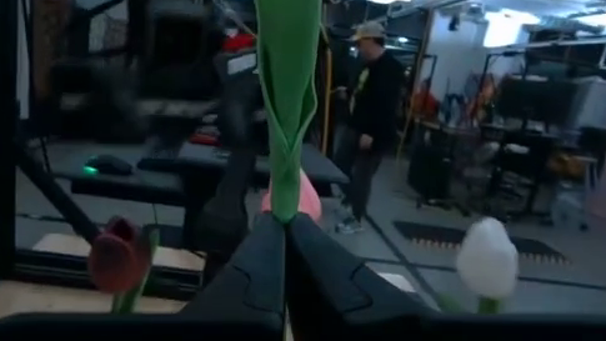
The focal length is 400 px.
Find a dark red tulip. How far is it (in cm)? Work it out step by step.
Pixel: (119, 260)
Endpoints: (98, 287), (140, 231)
Size in pixels = sqrt((140 - 98)^2 + (287 - 231)^2) = 70 px
Real size ≈ 3.5 cm
Distance from the camera = focal length * real size / size in pixels = 400 * 3.5 / 70 = 20.0 cm
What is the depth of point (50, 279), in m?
0.653
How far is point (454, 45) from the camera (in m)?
4.943
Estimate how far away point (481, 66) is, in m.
4.906
